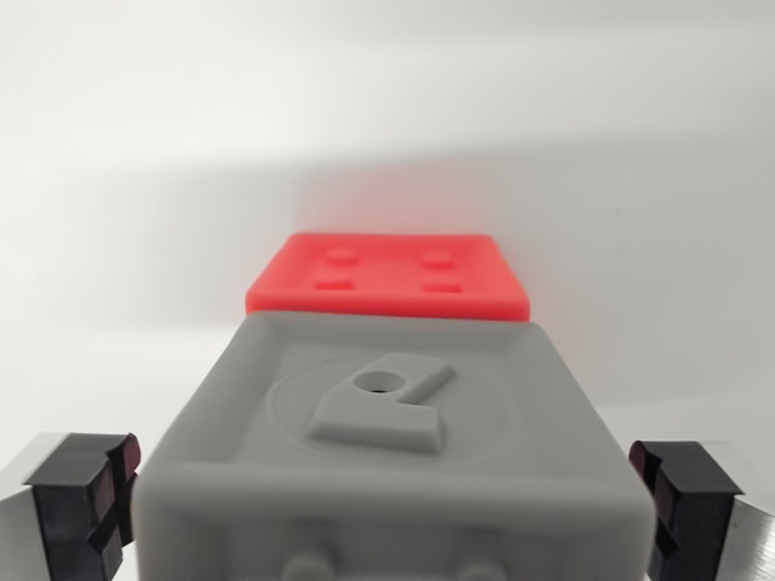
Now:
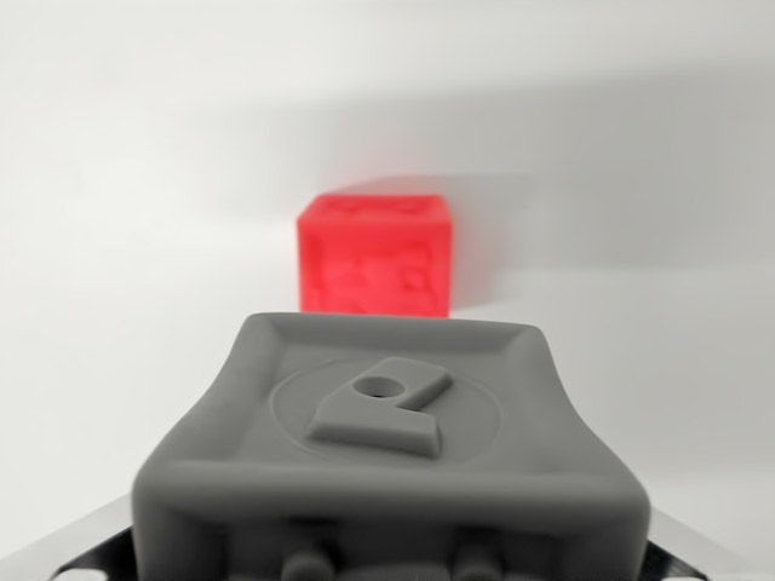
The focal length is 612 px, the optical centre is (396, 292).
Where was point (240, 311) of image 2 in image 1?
[175, 407]
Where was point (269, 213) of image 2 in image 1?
[218, 260]
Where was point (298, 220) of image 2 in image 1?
[250, 296]
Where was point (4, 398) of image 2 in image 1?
out of view
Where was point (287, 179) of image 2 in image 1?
[246, 208]
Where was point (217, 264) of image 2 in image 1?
[138, 336]
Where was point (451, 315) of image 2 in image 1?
hidden
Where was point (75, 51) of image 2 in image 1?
out of view
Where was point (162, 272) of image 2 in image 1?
[54, 349]
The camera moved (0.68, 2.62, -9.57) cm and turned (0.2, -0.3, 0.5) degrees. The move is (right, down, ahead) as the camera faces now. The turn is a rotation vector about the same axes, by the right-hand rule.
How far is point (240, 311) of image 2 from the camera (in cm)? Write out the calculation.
Match in image 1: (175, 407)
Lens distortion: small
With the camera's turn undone = (175, 407) rotated by (-0.2, 0.3, -0.5) degrees = (179, 411)
Disparity in y = 411 − 311 = 100 px
Pixels from centre = 411 − 292 = 119 px
Depth = (focal length × move down − pixels from centre × move ahead) ÷ disparity = (612 × 2.62 − 119 × (-9.57)) ÷ 100 = (1603.44 − (-1138.83)) ÷ 100 = 2742.27 ÷ 100 = 27.4 cm
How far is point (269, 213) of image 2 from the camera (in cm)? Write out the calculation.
Match in image 1: (218, 260)
Lens distortion: small
With the camera's turn undone = (218, 260) rotated by (-0.2, 0.3, -0.5) degrees = (221, 264)
Disparity in y = 264 − 213 = 51 px
Pixels from centre = 264 − 292 = -28 px
Depth = (focal length × move down − pixels from centre × move ahead) ÷ disparity = (612 × 2.62 − (-28) × (-9.57)) ÷ 51 = (1603.44 − 267.96) ÷ 51 = 1335.48 ÷ 51 = 26.2 cm
